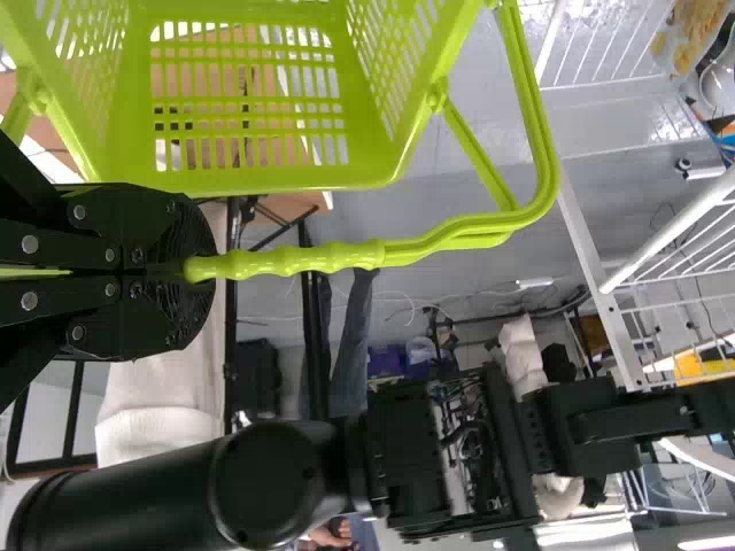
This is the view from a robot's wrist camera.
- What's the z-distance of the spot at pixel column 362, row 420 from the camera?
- roughly 31.2 cm
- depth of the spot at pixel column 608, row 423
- roughly 25.0 cm
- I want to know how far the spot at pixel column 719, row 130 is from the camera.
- roughly 47.1 cm
